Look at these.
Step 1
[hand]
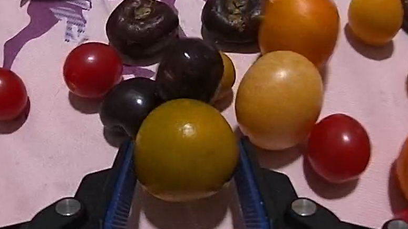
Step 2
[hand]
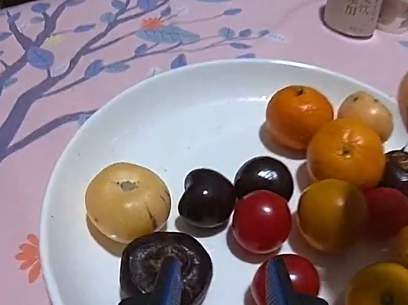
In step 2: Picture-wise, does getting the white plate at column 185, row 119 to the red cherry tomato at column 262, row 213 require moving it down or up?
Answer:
down
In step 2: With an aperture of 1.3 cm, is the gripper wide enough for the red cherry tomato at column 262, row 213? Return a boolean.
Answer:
false
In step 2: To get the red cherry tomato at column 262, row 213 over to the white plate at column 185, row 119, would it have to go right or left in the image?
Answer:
left
